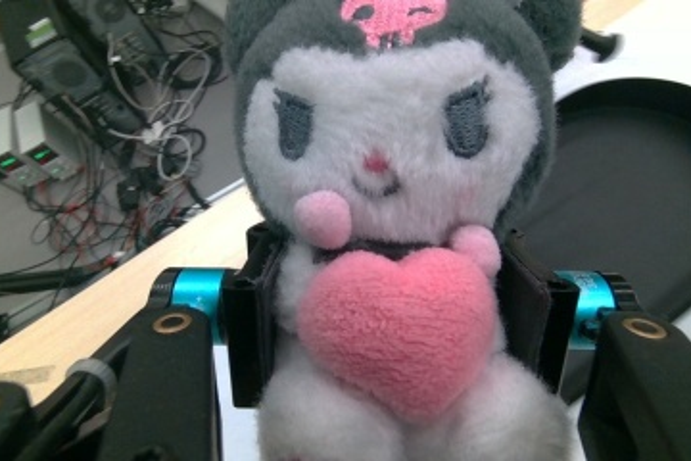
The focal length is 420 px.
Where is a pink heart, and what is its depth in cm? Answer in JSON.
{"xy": [398, 319], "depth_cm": 5.2}
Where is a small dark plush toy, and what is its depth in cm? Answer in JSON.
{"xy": [398, 106], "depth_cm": 5.8}
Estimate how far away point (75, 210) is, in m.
1.26
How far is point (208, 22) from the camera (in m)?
1.53
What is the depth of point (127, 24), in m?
1.27
